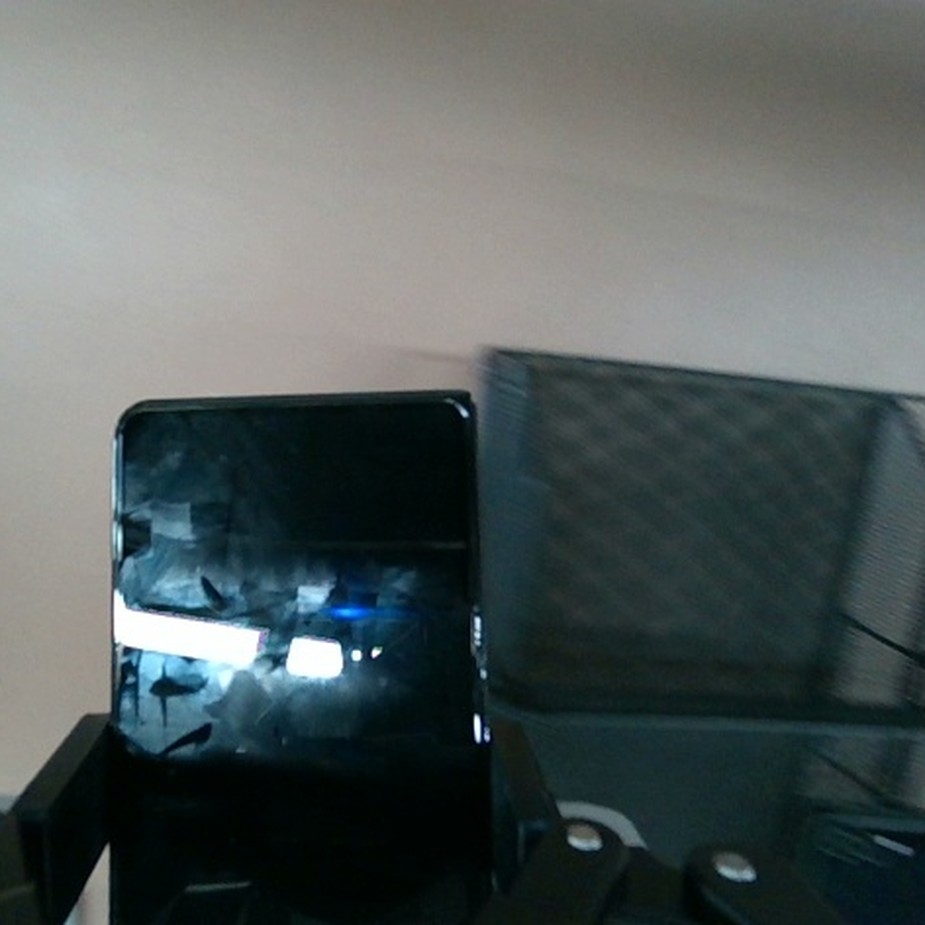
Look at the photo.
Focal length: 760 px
gripper opening for the phone at pixel x=298, y=534	0.075 meters.
